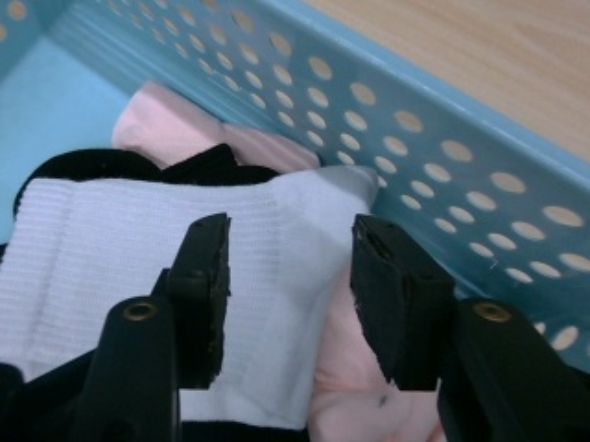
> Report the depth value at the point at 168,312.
About 67mm
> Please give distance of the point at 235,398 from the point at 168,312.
About 82mm
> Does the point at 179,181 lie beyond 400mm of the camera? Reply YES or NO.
NO
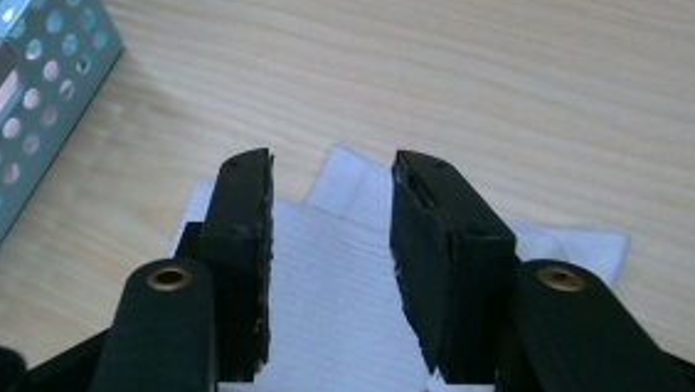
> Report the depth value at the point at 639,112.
About 252mm
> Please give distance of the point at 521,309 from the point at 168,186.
About 198mm
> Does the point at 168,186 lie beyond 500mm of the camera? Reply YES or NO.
NO
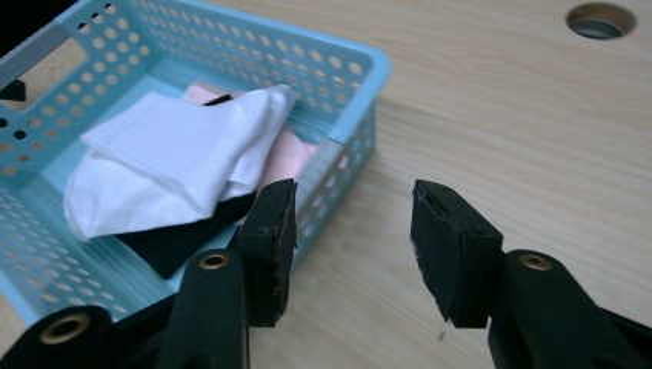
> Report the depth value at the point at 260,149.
About 234mm
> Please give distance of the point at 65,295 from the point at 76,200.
About 81mm
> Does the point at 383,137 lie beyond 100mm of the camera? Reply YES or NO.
YES
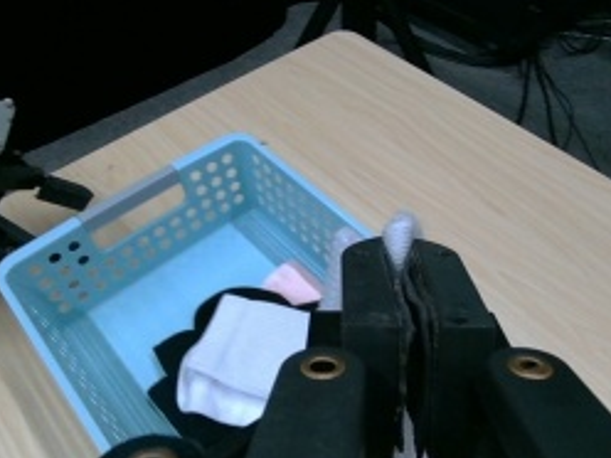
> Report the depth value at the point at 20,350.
About 425mm
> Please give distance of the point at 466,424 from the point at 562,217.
About 450mm
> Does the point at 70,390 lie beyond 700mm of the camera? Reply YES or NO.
NO
